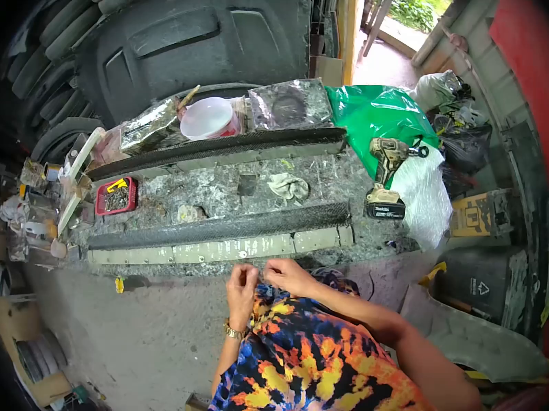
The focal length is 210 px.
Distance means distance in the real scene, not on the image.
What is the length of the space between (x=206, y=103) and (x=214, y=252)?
1.443ft

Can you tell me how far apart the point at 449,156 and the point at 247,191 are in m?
1.453

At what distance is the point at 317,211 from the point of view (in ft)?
1.881

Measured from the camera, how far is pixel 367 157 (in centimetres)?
59.6

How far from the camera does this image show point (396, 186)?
0.571 meters

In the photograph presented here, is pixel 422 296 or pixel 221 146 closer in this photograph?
pixel 221 146

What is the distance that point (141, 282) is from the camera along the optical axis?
0.882 meters

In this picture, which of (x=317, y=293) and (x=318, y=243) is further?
(x=318, y=243)

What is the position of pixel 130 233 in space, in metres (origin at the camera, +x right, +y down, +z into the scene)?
(-0.515, 0.096, 0.615)

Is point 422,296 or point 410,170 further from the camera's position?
point 422,296

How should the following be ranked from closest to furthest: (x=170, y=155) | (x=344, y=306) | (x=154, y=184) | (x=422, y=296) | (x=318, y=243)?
(x=344, y=306) < (x=318, y=243) < (x=170, y=155) < (x=154, y=184) < (x=422, y=296)

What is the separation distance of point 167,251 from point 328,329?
51.4 cm

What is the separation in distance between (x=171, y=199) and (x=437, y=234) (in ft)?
3.058

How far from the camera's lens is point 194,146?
1.943ft

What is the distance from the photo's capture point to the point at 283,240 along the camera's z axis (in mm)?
558

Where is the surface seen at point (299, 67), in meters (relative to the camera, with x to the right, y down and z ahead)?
(0.156, -0.940, 1.198)

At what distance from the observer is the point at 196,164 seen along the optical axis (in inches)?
25.61

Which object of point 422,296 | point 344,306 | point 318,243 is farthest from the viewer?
point 422,296

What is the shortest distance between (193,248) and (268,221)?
0.771ft

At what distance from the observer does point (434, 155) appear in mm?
563

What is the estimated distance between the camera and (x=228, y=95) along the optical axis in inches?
55.71

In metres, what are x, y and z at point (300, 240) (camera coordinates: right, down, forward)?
(0.069, 0.095, 0.553)

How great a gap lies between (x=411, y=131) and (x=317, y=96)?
34.0cm
